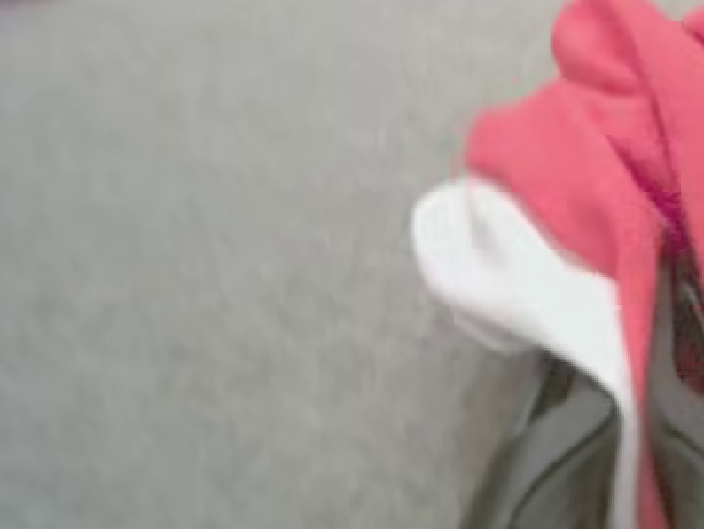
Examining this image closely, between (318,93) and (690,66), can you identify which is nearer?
(690,66)

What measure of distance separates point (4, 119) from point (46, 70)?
25 millimetres

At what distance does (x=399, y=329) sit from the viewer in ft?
0.58

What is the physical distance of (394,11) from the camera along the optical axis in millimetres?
273

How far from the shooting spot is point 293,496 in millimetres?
157

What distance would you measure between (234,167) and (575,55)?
0.372 ft

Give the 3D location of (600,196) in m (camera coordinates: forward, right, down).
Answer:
(0.108, 0.030, -0.008)

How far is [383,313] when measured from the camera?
180 millimetres

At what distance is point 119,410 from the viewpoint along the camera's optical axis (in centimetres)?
17.9

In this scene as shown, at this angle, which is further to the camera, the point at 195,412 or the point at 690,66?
the point at 195,412

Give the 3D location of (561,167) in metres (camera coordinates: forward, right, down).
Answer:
(0.117, 0.028, -0.013)

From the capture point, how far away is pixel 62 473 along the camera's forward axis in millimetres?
173

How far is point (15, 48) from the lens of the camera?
0.29m

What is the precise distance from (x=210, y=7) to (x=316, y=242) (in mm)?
123

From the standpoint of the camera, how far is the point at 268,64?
10.17 inches

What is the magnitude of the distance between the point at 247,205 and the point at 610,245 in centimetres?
12.1

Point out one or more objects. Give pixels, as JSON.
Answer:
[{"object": "white band", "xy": [527, 293]}]
